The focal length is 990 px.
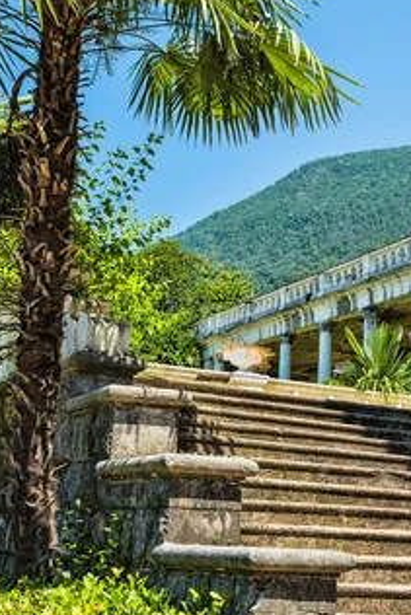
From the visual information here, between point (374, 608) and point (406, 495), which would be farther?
point (406, 495)

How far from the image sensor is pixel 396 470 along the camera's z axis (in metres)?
7.94

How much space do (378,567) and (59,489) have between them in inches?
97.9

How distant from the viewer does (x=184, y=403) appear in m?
6.77

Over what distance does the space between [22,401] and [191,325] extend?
1234 inches

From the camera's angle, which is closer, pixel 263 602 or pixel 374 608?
pixel 263 602

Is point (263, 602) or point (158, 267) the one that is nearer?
point (263, 602)

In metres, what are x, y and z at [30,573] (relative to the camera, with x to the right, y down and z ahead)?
(-1.12, 1.70, 6.46)

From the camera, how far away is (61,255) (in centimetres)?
689

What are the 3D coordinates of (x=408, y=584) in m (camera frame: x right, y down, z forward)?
(1.22, 1.67, 5.93)

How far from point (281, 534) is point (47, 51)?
3.74 metres

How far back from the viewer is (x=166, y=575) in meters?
5.32

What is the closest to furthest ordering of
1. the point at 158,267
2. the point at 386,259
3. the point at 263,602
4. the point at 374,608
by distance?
the point at 263,602, the point at 374,608, the point at 386,259, the point at 158,267

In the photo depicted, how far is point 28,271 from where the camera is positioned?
685cm

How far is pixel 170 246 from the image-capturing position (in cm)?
3768

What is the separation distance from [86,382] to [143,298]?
2780 millimetres

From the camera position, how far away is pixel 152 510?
566 cm

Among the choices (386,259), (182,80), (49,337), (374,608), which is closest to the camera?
(374,608)

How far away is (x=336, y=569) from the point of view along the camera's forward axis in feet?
15.3

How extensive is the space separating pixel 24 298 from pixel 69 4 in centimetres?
208

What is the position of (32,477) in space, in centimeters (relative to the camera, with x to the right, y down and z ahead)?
(-114, 113, 664)

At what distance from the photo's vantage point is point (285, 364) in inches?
1258

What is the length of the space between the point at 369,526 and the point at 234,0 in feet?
12.7
